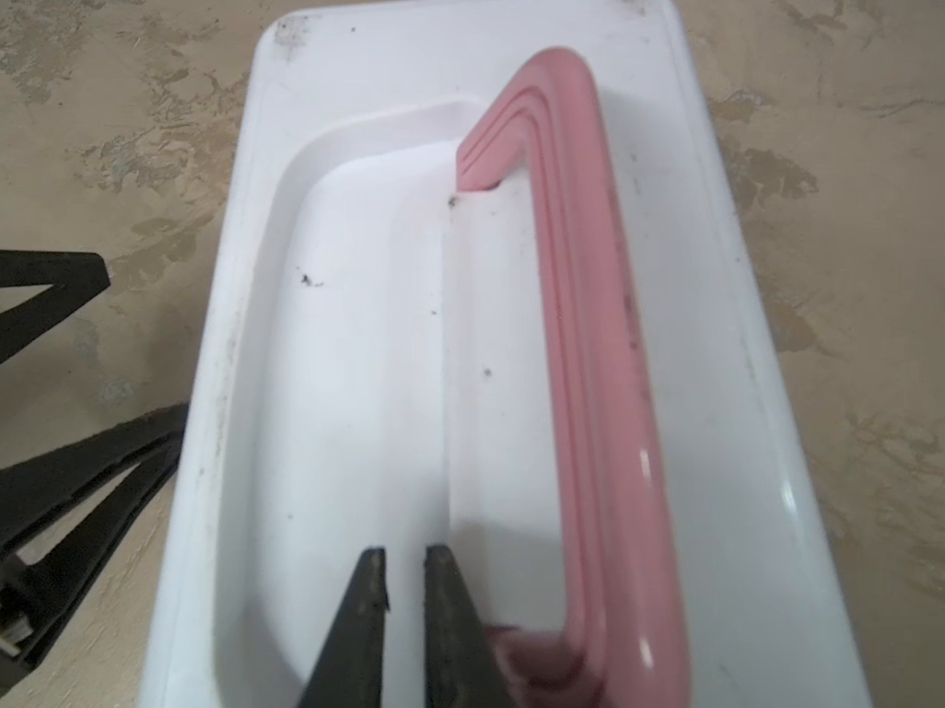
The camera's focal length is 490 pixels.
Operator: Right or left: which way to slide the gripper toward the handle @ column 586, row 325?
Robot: right
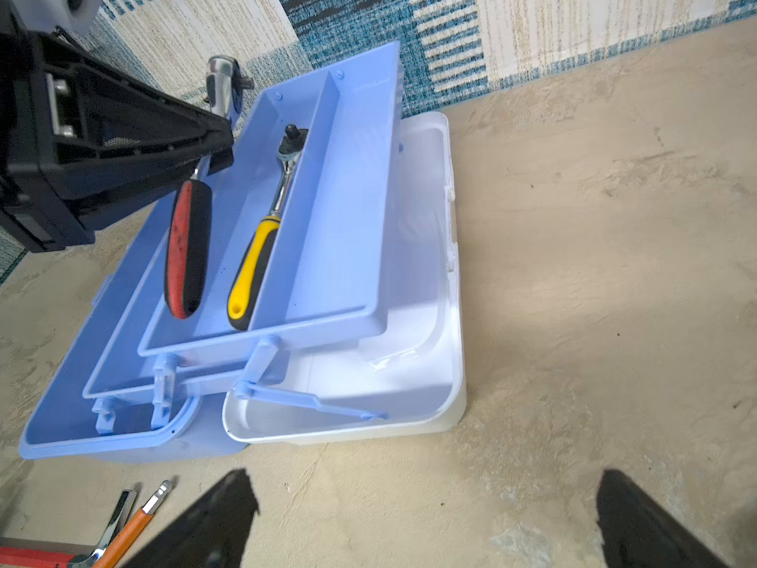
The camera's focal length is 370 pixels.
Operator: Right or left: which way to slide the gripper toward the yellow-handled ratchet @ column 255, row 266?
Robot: left
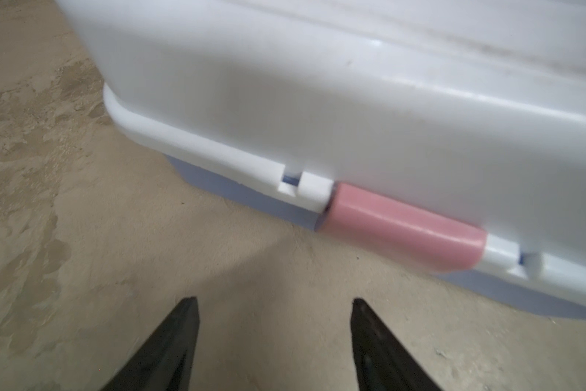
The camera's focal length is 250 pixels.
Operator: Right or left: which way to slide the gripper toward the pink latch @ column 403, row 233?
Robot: right
